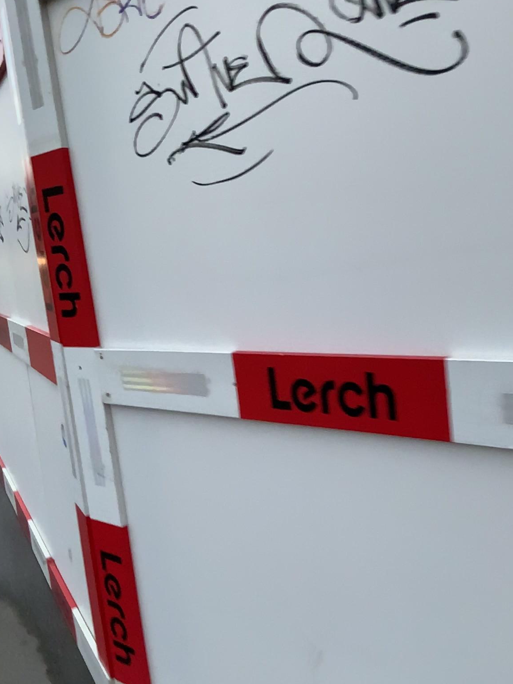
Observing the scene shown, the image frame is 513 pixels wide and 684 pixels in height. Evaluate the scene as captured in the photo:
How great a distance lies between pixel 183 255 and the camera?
5.19ft

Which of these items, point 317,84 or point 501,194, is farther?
point 317,84

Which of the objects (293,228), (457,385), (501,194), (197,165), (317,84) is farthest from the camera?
(197,165)

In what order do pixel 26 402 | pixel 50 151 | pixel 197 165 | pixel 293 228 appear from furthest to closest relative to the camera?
pixel 26 402, pixel 50 151, pixel 197 165, pixel 293 228

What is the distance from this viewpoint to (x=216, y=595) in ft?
5.70

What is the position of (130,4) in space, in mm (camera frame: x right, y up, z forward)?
(-276, 736, 1549)

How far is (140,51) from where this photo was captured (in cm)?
155

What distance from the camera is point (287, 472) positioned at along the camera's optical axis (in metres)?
1.50

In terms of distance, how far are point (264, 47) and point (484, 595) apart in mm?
1073

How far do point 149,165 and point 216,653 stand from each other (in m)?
1.20

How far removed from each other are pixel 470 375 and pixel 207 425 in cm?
70

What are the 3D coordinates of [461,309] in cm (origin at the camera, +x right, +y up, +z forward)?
(34, 5, 116)

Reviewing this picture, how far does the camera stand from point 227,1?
137cm

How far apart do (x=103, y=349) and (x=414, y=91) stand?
1.03 metres

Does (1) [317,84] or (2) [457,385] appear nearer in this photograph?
(2) [457,385]

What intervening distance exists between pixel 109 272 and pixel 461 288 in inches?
36.9

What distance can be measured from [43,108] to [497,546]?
1.48m

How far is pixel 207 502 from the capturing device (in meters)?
1.70

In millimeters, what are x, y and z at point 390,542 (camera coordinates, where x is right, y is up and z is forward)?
(257, -384, 1355)

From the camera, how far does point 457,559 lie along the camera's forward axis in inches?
49.9

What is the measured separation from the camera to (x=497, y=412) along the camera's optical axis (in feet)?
3.71

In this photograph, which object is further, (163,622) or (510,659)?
(163,622)

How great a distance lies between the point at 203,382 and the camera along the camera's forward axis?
1.61m
